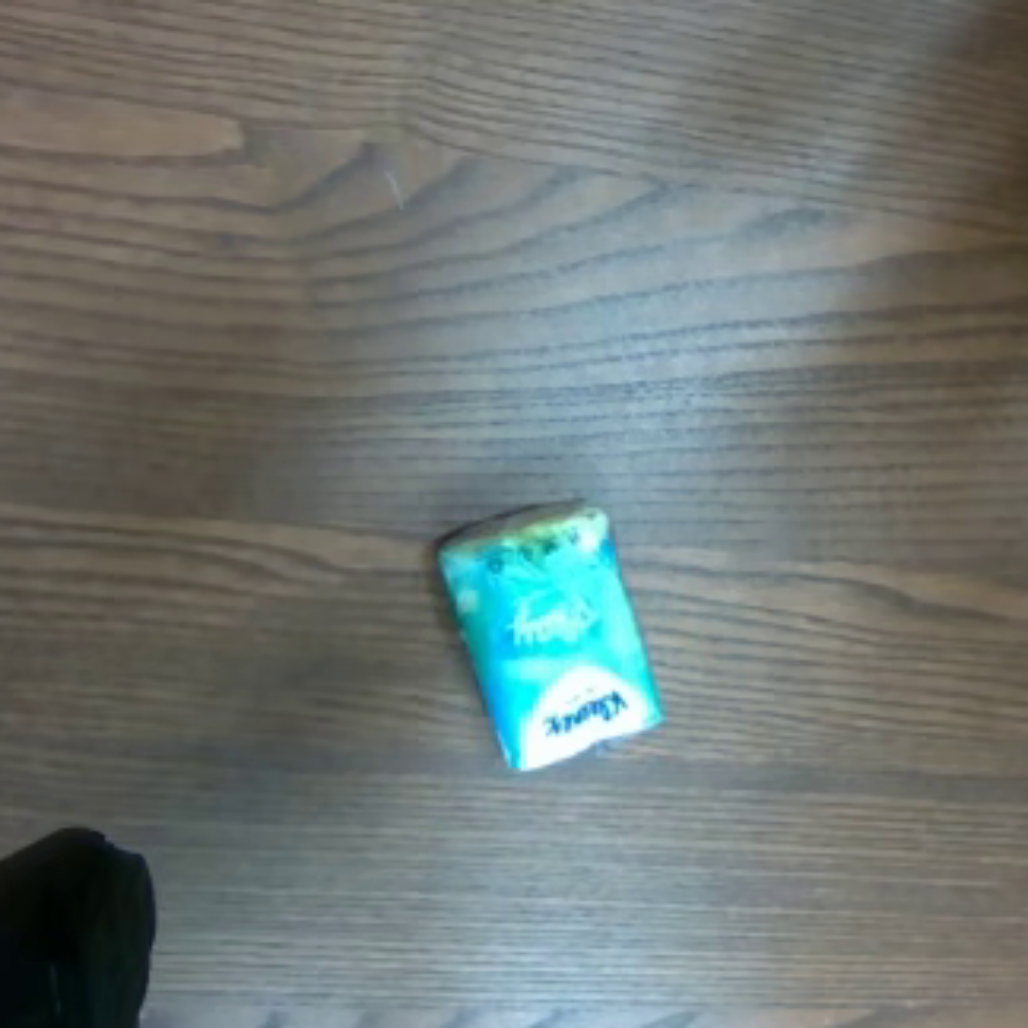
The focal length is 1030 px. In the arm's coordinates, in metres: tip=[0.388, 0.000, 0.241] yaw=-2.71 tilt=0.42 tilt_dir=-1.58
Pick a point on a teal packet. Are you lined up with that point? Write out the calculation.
Teal packet: pixel (534, 575)
Where the gripper would land: (487, 589)
Error right in the picture ≈ 0.014 m
Error up in the picture ≈ 0.004 m
Picture right, in the arm's axes = (cos(yaw), sin(yaw)) = (cos(-2.71), sin(-2.71)) = (-0.908, -0.418)
Picture up, in the arm's axes = (-sin(yaw), cos(yaw)) = (0.418, -0.908)
Move = error right × picture right + error up × picture up = 0.014 × (-0.908, -0.418) + 0.004 × (0.418, -0.908) = (-0.011, -0.009) m
New position = tip + move = (0.388, 0.000) + (-0.011, -0.009) = (0.377, -0.009) m
Distance to move = √((-0.011)² + (-0.009)²) = 0.014 m
Lined up (within 0.02 m)? 0.014 < 0.02, so yes
